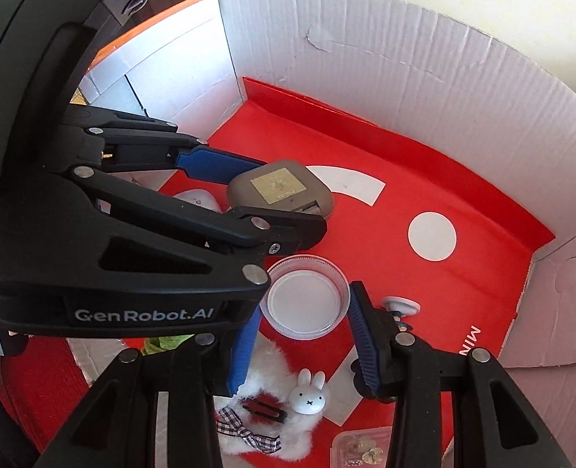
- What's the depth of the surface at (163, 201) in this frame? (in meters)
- Approx. 0.07 meters.
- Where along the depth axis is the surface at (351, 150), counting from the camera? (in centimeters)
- Approx. 17 centimeters.
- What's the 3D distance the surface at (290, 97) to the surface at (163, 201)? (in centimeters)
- Approx. 14 centimeters.
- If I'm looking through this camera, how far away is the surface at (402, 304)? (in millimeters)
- Approx. 114 millimeters.
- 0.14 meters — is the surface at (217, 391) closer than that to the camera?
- Yes.
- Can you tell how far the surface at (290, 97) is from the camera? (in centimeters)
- Approx. 17 centimeters.
